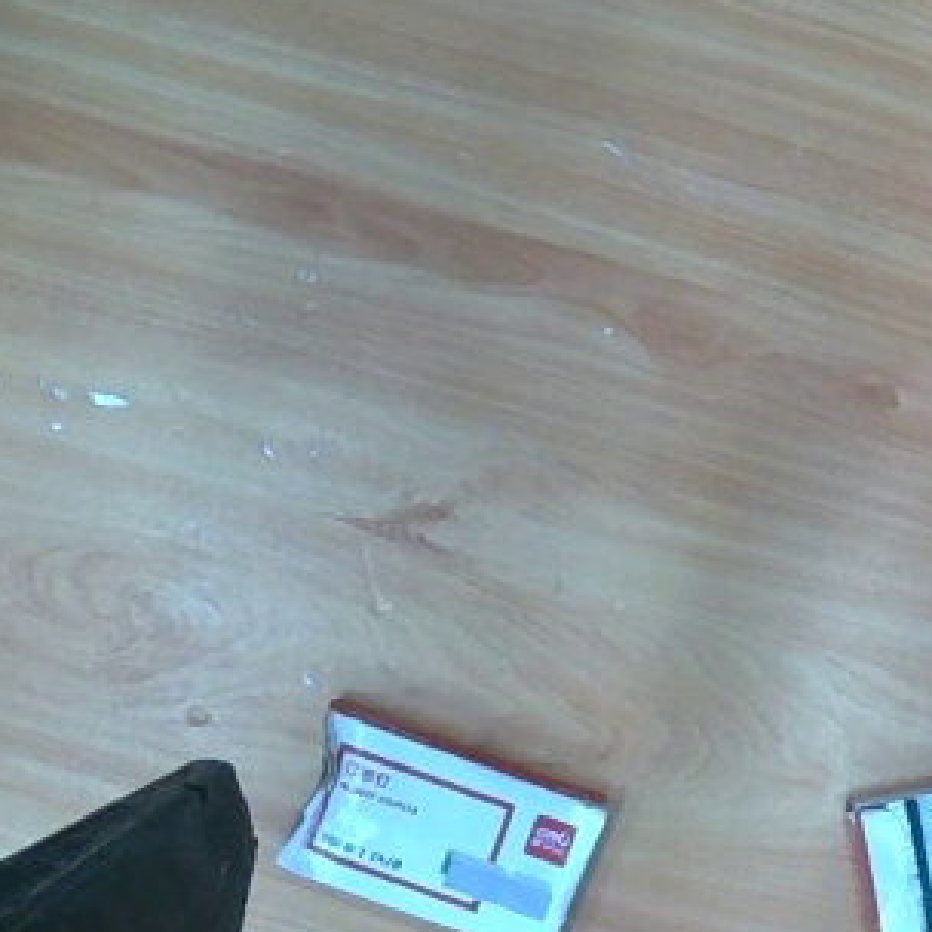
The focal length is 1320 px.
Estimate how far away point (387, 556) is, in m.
0.306
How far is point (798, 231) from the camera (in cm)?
29.8
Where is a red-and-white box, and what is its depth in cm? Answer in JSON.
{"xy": [436, 832], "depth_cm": 30.1}
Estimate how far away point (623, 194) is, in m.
0.297
